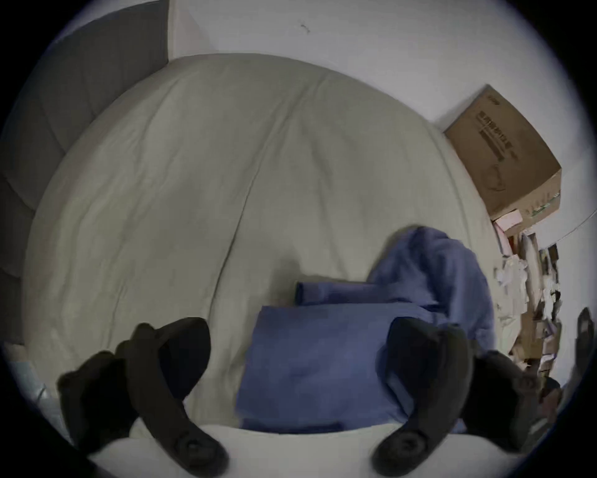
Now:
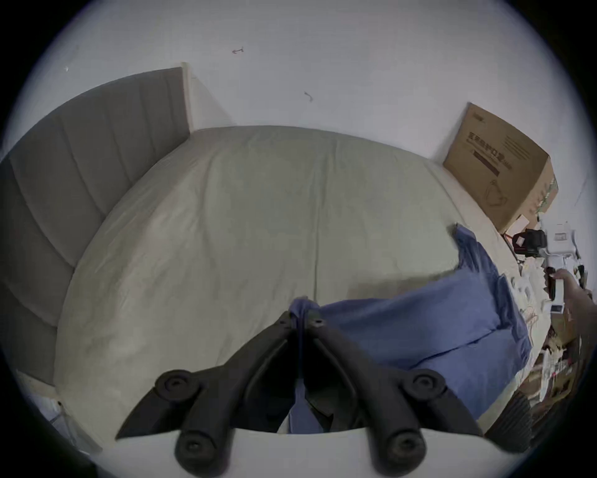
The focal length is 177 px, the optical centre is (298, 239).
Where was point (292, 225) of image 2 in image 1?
[236, 141]
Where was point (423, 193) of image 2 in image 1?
[416, 146]
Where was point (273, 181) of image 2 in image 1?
[233, 99]
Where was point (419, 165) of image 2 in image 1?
[418, 122]
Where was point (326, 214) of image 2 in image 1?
[283, 134]
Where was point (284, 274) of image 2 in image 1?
[206, 194]
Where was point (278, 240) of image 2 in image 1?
[212, 155]
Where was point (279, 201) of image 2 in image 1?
[231, 117]
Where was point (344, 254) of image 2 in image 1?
[292, 180]
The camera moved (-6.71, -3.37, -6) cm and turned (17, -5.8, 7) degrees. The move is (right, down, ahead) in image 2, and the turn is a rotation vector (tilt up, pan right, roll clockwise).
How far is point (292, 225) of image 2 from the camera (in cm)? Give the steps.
In image 1: (236, 141)
Lens distortion: too large to triangulate
Estimated depth ~ 31.9 cm
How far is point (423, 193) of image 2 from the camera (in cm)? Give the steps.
In image 1: (416, 146)
Lens distortion: too large to triangulate
Estimated depth ~ 48.4 cm
